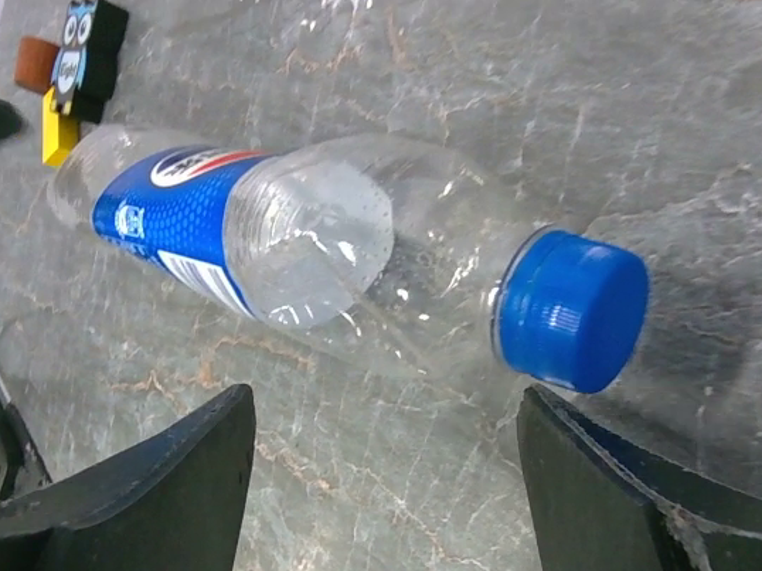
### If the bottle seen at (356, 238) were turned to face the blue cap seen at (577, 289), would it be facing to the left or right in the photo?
right

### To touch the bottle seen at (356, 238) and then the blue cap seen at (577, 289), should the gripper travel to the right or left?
right

